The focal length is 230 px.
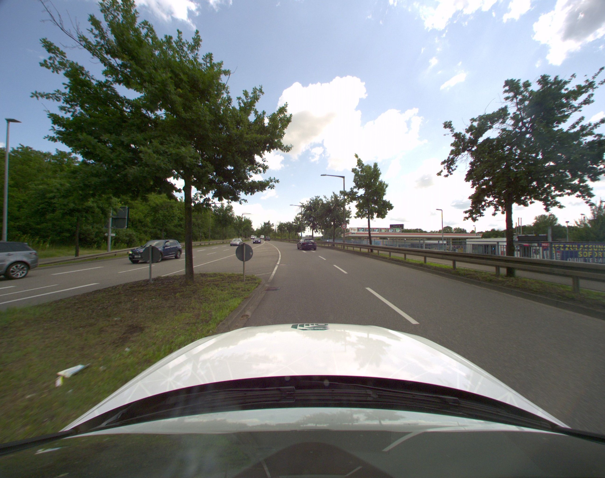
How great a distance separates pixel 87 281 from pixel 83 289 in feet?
7.74

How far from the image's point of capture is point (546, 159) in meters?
6.38

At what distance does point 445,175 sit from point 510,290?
4.37 m

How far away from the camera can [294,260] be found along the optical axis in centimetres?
1623

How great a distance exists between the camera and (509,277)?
22.1ft

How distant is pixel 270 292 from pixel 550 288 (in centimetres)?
700

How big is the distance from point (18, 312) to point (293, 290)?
610 centimetres

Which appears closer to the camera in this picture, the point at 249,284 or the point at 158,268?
the point at 249,284

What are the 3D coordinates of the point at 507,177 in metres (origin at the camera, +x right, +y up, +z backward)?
(6.19, 1.83, -6.98)

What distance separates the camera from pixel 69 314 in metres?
4.79

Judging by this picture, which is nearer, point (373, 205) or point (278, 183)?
point (278, 183)

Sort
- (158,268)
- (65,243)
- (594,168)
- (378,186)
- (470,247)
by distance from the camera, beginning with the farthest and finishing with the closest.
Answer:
(65,243) → (378,186) → (158,268) → (470,247) → (594,168)

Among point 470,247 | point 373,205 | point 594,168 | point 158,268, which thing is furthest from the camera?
point 373,205

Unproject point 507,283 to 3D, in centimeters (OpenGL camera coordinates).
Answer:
(537, -121, -606)

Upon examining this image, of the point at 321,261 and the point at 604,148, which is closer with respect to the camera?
the point at 604,148

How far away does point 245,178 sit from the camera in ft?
24.7

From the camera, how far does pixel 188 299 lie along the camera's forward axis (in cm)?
585

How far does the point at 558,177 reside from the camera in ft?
21.8

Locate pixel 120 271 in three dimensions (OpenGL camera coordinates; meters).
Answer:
(-10.68, -1.91, -13.00)

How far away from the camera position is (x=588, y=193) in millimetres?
6773

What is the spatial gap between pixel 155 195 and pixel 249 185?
3.27 m

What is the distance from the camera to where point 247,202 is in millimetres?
8054

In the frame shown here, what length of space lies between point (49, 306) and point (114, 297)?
1.13 m
